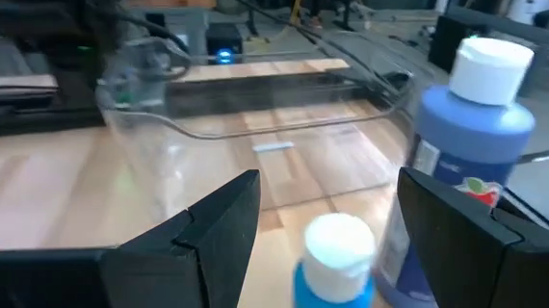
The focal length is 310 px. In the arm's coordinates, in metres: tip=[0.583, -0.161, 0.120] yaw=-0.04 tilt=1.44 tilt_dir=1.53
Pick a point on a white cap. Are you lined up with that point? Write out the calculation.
White cap: pixel (337, 251)
Going straight down, the gripper lands at: (332, 237)
Offset right in the picture ≈ 0.001 m
Offset up in the picture ≈ -0.007 m
Picture right, in the arm's axes = (cos(yaw), sin(yaw)) = (cos(-0.04), sin(-0.04)) = (0.999, -0.040)
Picture up, in the arm's axes = (-sin(yaw), cos(yaw)) = (0.040, 0.999)
Move = offset right × picture right + offset up × picture up = 0.001 × (0.999, -0.040) + (-0.007) × (0.040, 0.999) = (0.001, -0.007) m
Target = tip + move = (0.583, -0.161) + (0.001, -0.007) = (0.584, -0.168) m
Distance to move = √(0.001² + (-0.007)²) = 0.007 m
Lined up (within 0.02 m)? 0.007 < 0.02, so yes
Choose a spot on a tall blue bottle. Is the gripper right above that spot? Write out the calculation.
Tall blue bottle: pixel (472, 144)
Going straight down, the gripper lands at: (332, 237)
Offset right in the picture ≈ 0.059 m
Offset up in the picture ≈ 0.025 m
Picture right, in the arm's axes = (cos(yaw), sin(yaw)) = (cos(-0.04), sin(-0.04)) = (0.999, -0.040)
Picture up, in the arm's axes = (-sin(yaw), cos(yaw)) = (0.040, 0.999)
Move = offset right × picture right + offset up × picture up = 0.059 × (0.999, -0.040) + 0.025 × (0.040, 0.999) = (0.060, 0.023) m
Target = tip + move = (0.583, -0.161) + (0.060, 0.023) = (0.643, -0.138) m
Distance to move = √(0.060² + 0.023²) = 0.064 m
Lined up (within 0.02 m)? 0.064 ≥ 0.02, so no
